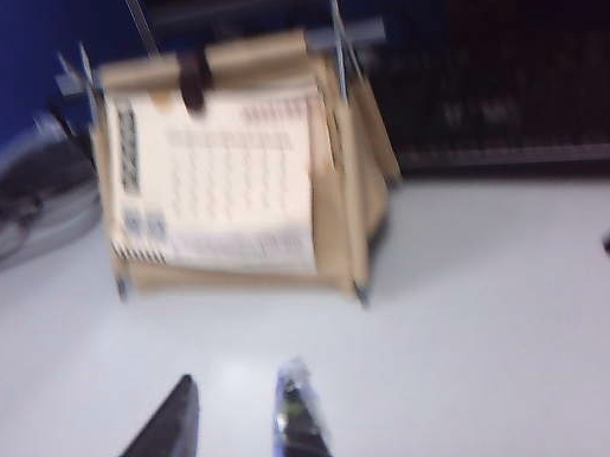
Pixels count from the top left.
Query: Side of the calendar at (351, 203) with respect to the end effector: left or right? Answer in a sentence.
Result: The lateral correction needed for the calendar at (351, 203) is to the right.
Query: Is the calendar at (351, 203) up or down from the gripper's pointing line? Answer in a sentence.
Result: In the gripper frame, pointing straight at the calendar at (351, 203) requires the gripper to move down.
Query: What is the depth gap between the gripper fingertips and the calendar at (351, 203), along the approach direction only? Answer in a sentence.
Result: Moving straight along its axis, the tool tip reaches the level of the calendar at (351, 203) after 19.9 centimetres.
